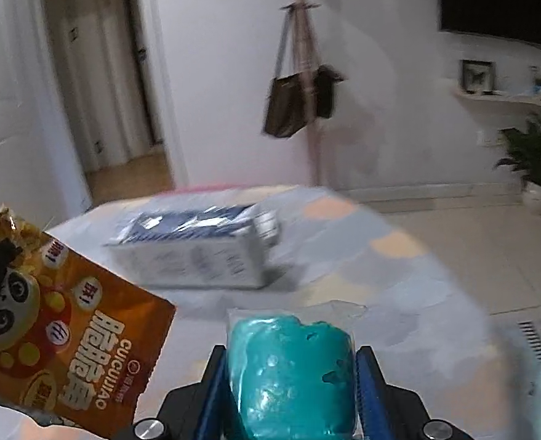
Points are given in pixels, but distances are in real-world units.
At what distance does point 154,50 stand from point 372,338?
1.754 metres

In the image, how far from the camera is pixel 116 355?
148mm

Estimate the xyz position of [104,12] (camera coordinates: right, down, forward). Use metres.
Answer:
(-1.393, -1.769, 2.620)

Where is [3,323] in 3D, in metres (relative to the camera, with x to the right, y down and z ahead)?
(-0.112, 0.038, 0.125)

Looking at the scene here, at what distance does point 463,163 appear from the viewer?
1.814 m

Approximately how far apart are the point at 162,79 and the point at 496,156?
175.7 cm

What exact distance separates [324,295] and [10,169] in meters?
1.822

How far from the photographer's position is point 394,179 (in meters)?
1.891

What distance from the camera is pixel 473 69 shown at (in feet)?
5.139

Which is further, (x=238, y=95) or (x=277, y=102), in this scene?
(x=238, y=95)

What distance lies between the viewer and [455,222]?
5.500 feet

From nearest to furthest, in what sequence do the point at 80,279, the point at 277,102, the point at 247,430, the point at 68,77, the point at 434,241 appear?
the point at 247,430 → the point at 80,279 → the point at 277,102 → the point at 434,241 → the point at 68,77

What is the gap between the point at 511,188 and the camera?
1.816 m

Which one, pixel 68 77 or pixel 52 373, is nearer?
pixel 52 373

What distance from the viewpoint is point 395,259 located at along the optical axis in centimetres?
30.6

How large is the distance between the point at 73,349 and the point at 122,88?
3.360 m

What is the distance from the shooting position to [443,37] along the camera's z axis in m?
1.520

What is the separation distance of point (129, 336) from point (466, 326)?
211mm

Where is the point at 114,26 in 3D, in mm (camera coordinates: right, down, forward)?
(-1337, -1675, 2741)

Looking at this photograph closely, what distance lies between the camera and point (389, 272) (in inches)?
11.46

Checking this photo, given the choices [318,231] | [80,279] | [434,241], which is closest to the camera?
[80,279]

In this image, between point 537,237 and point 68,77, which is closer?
point 537,237

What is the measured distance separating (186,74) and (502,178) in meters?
1.738
